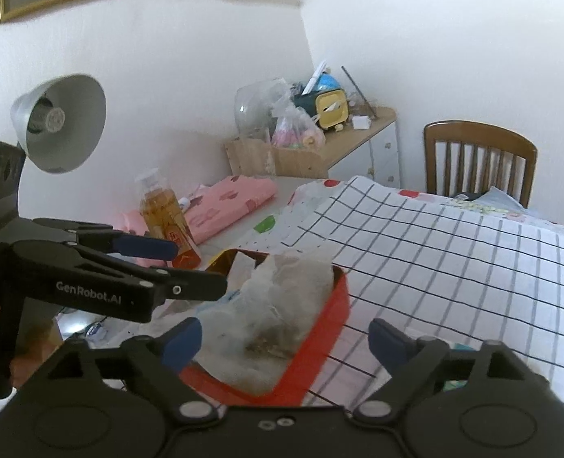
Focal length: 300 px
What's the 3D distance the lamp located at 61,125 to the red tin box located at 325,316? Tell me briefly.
Straight line: 16.8 in.
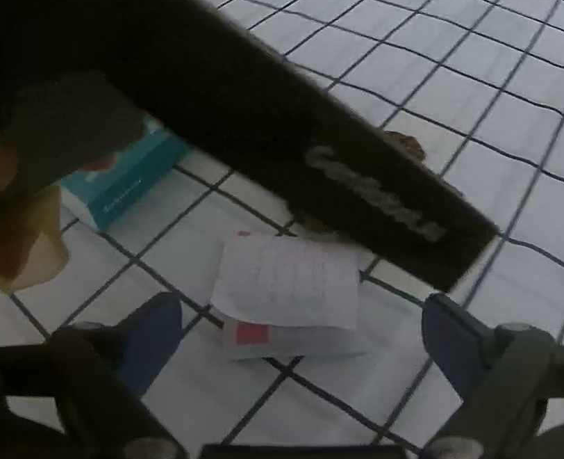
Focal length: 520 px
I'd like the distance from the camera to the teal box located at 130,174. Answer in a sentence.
It's 8.2 in away.
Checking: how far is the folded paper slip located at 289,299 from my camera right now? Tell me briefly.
Approximately 7.1 in.
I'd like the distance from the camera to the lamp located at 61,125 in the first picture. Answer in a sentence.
The lamp located at 61,125 in the first picture sits about 12.7 in away.
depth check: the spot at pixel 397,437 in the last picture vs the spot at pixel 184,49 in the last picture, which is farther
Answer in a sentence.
It would be the spot at pixel 397,437 in the last picture.
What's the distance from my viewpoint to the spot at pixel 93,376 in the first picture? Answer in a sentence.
The camera is 2.4 in from the spot at pixel 93,376 in the first picture.
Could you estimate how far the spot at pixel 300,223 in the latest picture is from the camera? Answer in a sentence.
The spot at pixel 300,223 in the latest picture sits about 8.2 in away.
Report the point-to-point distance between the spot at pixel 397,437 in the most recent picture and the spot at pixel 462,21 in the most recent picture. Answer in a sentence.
The distance is about 10.2 in.
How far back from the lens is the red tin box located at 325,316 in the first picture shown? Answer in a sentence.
The camera is 11.5 in from the red tin box located at 325,316 in the first picture shown.
